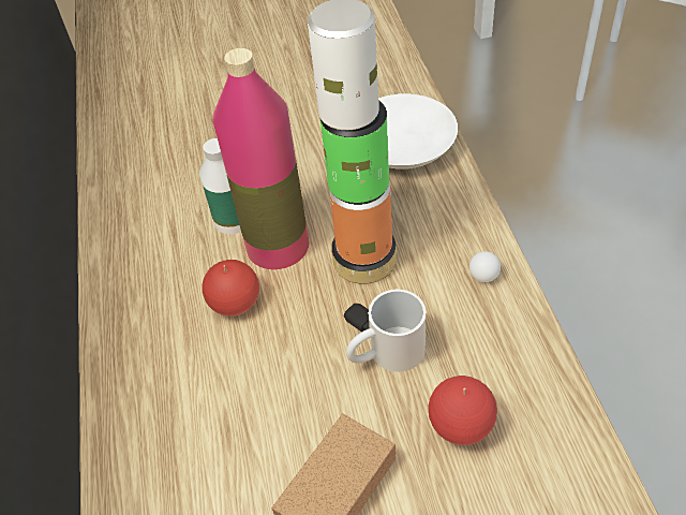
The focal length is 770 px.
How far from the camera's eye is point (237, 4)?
1472 mm

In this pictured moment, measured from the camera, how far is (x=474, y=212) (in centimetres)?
108.0

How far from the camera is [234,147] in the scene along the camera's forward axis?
877 mm

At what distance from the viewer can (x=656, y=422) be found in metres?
1.87

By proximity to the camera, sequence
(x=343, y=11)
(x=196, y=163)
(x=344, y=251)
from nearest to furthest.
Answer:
(x=343, y=11) → (x=344, y=251) → (x=196, y=163)

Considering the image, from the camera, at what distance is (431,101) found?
1.19 metres

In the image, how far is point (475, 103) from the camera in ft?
8.85

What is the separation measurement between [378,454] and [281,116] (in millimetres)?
389

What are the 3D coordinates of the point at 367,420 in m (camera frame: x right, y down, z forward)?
(0.028, 0.187, 0.884)

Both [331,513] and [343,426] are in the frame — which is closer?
[331,513]

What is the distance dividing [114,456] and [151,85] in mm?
694

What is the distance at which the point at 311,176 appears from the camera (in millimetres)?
1151

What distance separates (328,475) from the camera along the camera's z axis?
0.81 metres

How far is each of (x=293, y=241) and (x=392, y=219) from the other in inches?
6.19

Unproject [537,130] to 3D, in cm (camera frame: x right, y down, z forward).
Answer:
(65.4, -42.7, 258.3)

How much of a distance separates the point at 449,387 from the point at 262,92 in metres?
0.38

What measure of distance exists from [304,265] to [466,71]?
6.475ft

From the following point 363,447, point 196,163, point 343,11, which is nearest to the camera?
point 343,11

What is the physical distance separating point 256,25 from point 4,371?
792 millimetres

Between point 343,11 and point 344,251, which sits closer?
point 343,11

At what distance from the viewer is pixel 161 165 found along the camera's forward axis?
3.907 feet

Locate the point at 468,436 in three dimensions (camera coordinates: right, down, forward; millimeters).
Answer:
(134, 189, 815)
